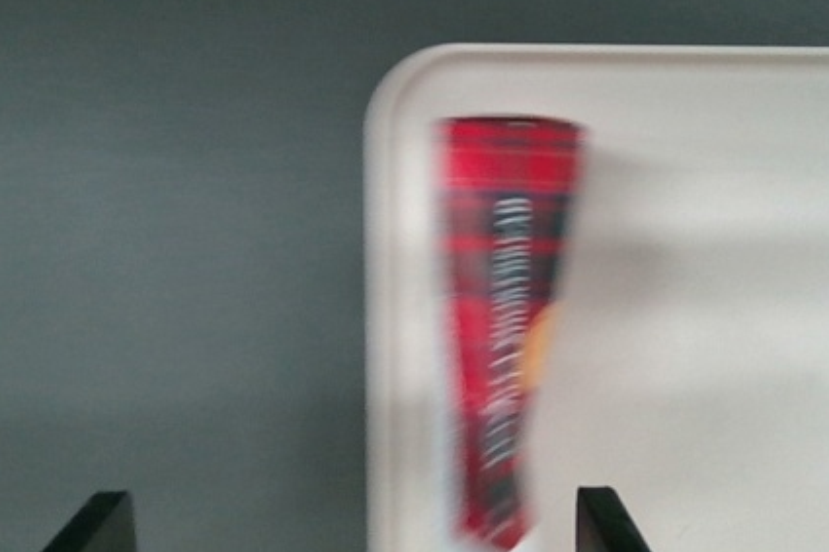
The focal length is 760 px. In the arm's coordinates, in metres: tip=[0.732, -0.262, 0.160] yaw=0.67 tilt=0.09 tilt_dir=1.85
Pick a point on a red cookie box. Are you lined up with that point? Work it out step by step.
Red cookie box: at (504, 332)
Spot straight below the gripper: (361, 349)
Offset right in the image ≈ 0.040 m
Offset up in the image ≈ 0.027 m
Image right, in the arm's axes = (cos(yaw), sin(yaw)) = (cos(0.67), sin(0.67)) = (0.784, 0.621)
Image up, in the arm's axes = (-sin(yaw), cos(yaw)) = (-0.621, 0.784)
Move = offset right · image right + offset up · image up = 0.040 · (0.784, 0.621) + 0.027 · (-0.621, 0.784) = (0.015, 0.046) m
Goal = tip + move = (0.732, -0.262) + (0.015, 0.046) = (0.747, -0.216) m
Distance to move = √(0.015² + 0.046²) = 0.048 m
Lined up (within 0.02 m)? 0.048 ≥ 0.02, so no
